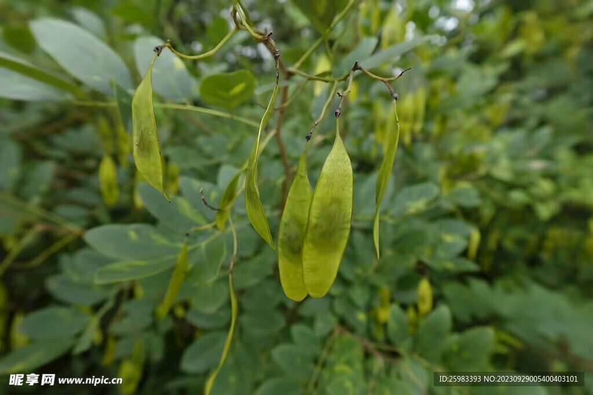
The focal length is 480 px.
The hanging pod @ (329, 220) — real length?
Best guess, 3 inches.
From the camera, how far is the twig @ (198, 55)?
Roughly 8 inches from the viewpoint.
